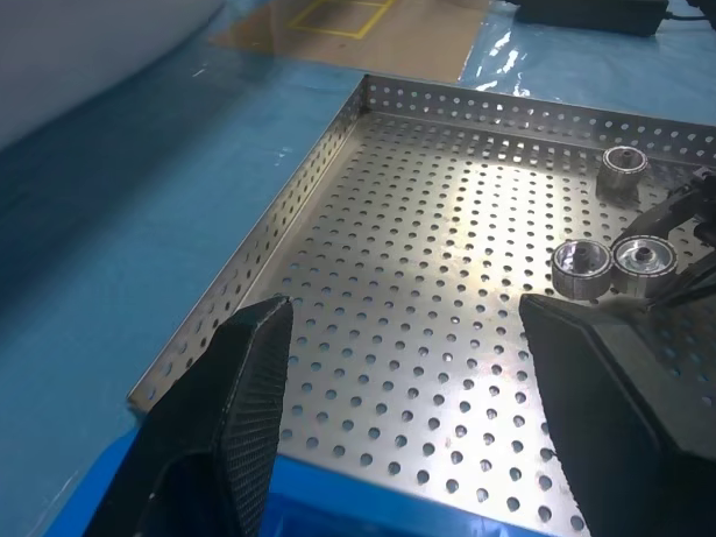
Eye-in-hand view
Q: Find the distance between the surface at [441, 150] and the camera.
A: ~442 millimetres
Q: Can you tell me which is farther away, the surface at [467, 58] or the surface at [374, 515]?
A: the surface at [467, 58]
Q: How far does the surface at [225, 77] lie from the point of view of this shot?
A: ~557 millimetres
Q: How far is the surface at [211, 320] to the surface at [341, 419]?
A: ~98 millimetres
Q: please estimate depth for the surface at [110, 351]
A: ~276 millimetres
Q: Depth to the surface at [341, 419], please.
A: ~246 millimetres
